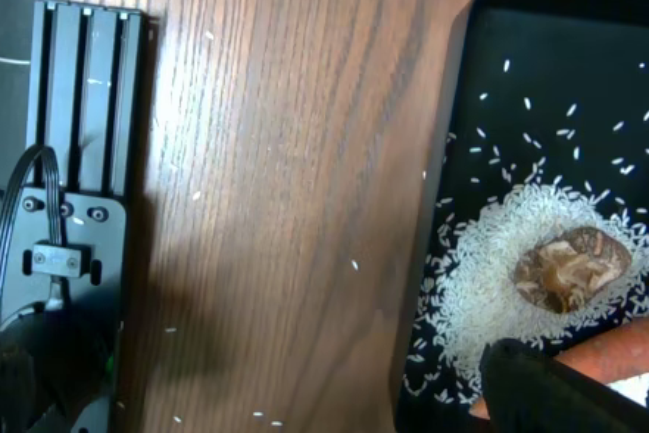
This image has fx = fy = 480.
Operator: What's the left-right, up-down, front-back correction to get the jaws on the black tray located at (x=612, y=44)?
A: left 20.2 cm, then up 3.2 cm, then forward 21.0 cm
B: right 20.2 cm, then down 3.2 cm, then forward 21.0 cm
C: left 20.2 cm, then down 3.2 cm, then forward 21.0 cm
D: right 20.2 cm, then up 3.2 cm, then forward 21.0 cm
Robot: D
